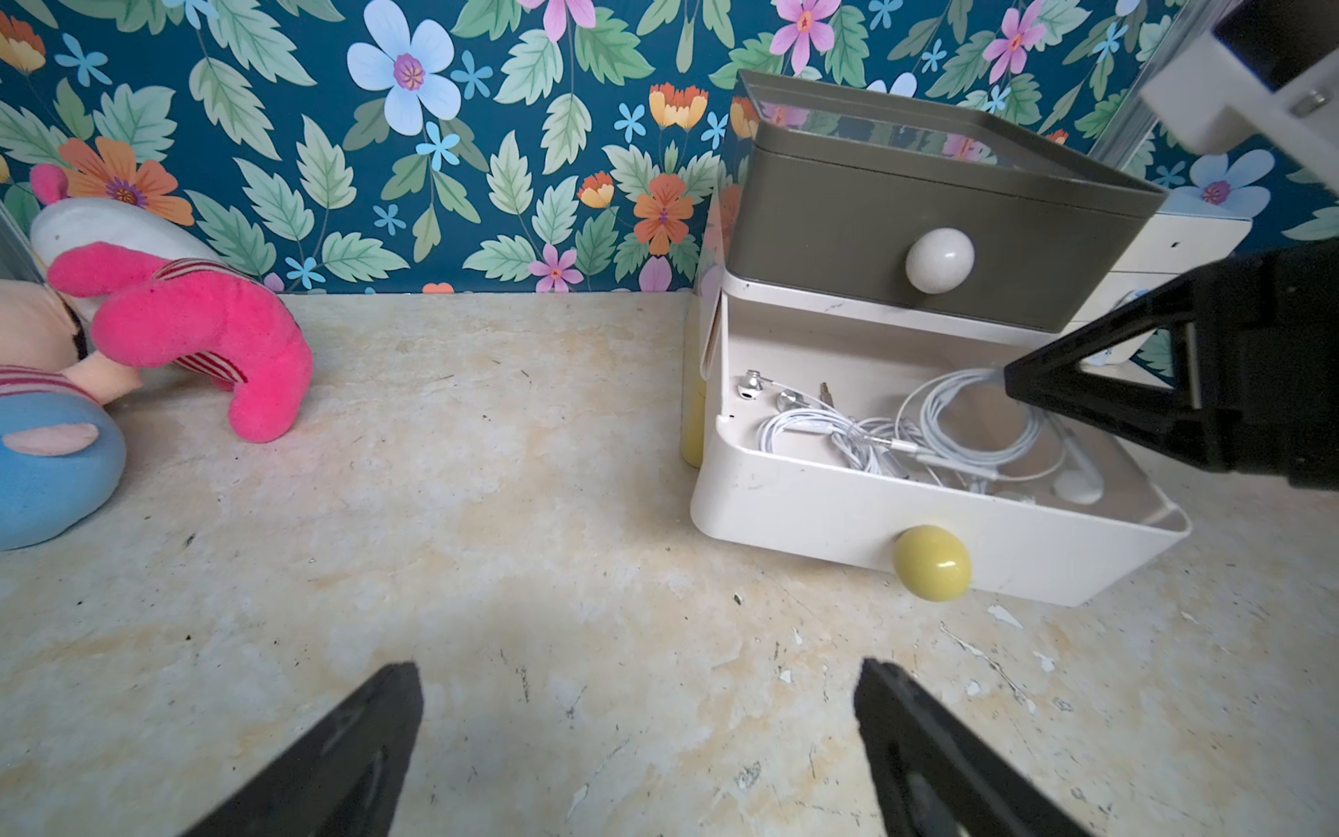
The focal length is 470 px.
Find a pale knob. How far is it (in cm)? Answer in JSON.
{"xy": [941, 257], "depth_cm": 22.2}
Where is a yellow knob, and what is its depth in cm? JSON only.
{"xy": [932, 562], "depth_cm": 18.8}
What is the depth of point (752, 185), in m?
0.23
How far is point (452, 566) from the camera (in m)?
0.28
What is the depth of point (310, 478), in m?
0.31
